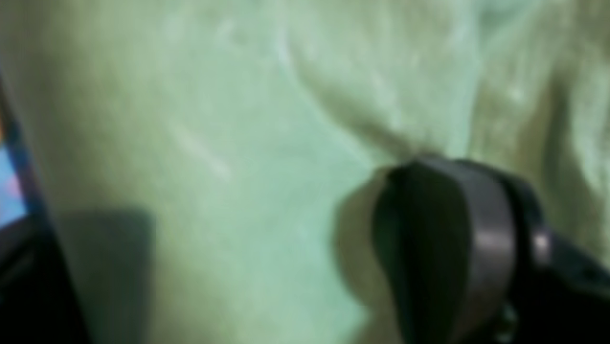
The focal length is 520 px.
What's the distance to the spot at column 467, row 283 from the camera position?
Approximately 7.5cm.
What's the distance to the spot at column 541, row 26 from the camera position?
Approximately 13.9cm.
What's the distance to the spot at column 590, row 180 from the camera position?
Approximately 13.6cm.
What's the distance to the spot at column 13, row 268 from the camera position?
Approximately 7.1cm.
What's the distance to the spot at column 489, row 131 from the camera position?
Approximately 13.5cm.
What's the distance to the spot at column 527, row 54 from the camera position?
Approximately 13.8cm.
